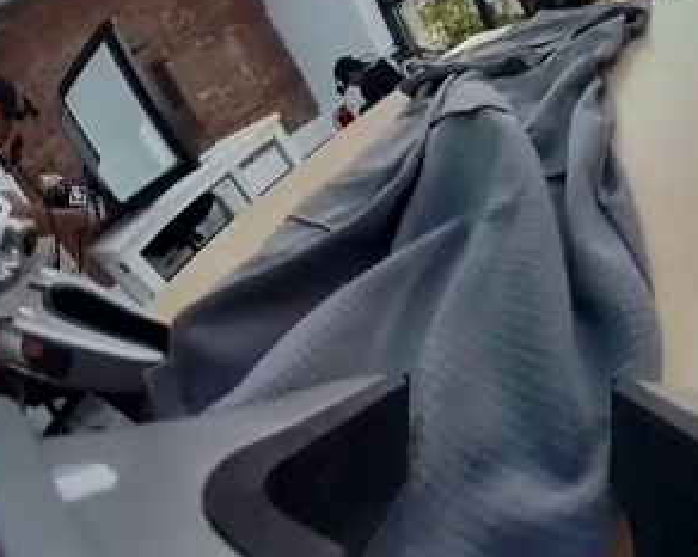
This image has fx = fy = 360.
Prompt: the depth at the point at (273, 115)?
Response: Measured from the camera, the point at (273, 115) is 1.50 m away.

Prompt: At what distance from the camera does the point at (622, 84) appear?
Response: Looking through the camera, the point at (622, 84) is about 0.23 m away.

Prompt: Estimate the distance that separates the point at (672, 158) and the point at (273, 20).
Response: The distance from the point at (672, 158) to the point at (273, 20) is 3.94 m.

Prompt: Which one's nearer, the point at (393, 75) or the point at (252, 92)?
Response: Between the point at (393, 75) and the point at (252, 92), the one closer to the camera is the point at (393, 75).

